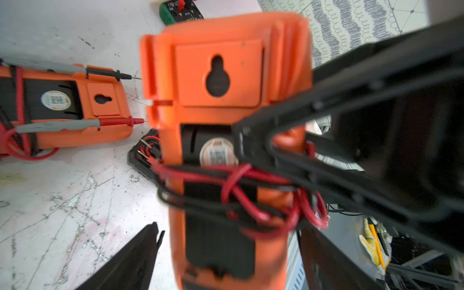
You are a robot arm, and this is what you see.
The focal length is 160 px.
Operator: How far past the fingertips, in the pointing direction, is the orange multimeter @ 223,67? Answer in mm.
Robot: The orange multimeter @ 223,67 lies ahead of the gripper tips, along the gripper axis, by 6 mm.
Operator: How much up-down offset separates the orange multimeter @ 223,67 from the TCP's approach line in the tool frame? Answer in mm.
Robot: Relative to where the jaws point in the wrist view, the orange multimeter @ 223,67 is 84 mm up.
